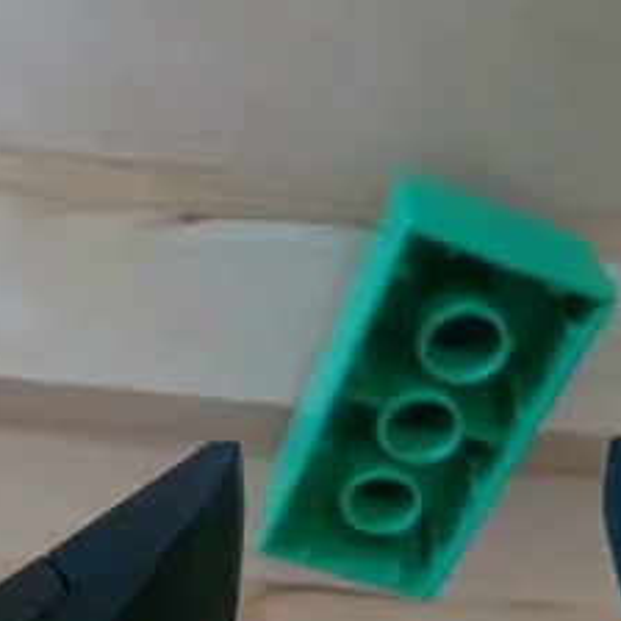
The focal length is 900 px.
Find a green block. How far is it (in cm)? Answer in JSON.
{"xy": [483, 295], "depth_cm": 13.1}
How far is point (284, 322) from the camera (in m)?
0.152
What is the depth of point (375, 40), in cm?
12.8
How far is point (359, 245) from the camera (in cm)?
14.5
